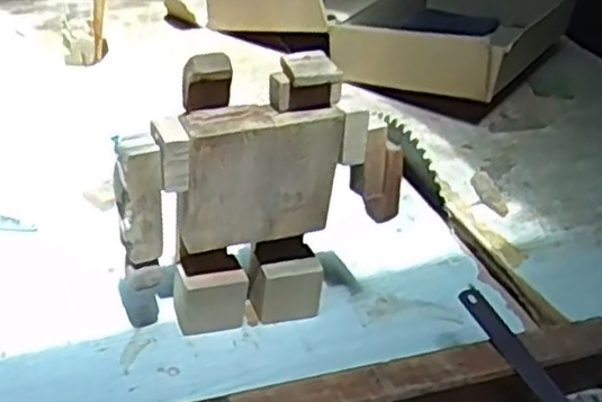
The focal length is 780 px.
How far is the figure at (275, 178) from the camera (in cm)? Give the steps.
Edge pixels: (113, 192), (401, 192)
Actual size ≈ 21.2 cm
Apparent size = 401 - 113 = 288 px
Depth = focal length * actual size / apparent size = 780 * 21.2 / 288 = 57.4 cm
